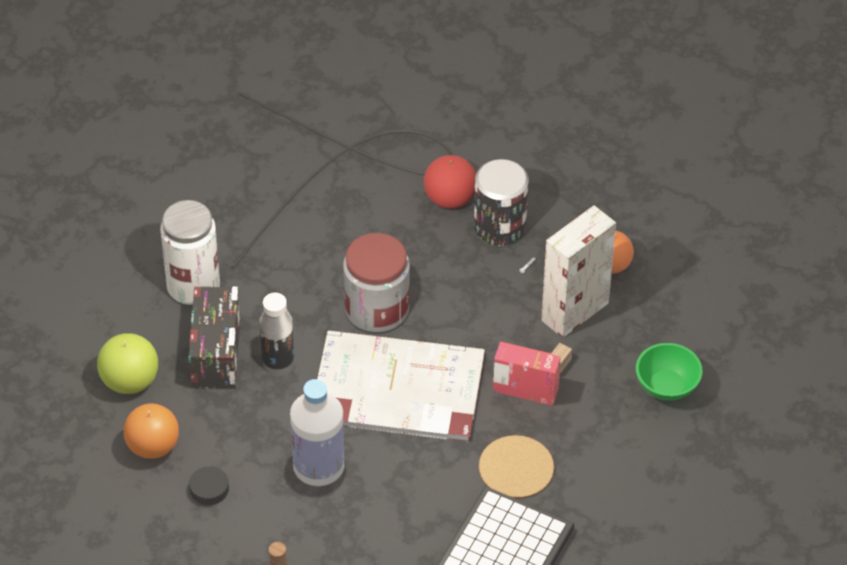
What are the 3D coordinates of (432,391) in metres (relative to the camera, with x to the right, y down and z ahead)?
(0.013, 0.147, 3.652)

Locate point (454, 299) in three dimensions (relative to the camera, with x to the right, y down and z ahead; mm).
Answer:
(44, 24, 3769)

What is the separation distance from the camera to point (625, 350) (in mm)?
3714

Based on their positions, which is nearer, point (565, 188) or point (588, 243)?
point (588, 243)

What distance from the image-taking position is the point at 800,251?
3.827m

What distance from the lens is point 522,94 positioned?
4.015 meters

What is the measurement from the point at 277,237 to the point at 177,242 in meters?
0.221

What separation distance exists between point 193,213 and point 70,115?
15.94 inches

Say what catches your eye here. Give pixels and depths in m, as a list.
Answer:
- bowl (669,371): 3.687 m
- book (402,384): 3.659 m

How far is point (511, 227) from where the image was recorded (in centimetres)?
379.6

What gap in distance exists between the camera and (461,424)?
3.618 meters

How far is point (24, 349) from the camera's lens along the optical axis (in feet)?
12.172

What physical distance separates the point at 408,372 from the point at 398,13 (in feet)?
2.281

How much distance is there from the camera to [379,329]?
372.1 centimetres

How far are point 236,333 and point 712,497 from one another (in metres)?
0.680

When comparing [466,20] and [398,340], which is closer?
[398,340]

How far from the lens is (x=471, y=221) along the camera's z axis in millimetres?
3859
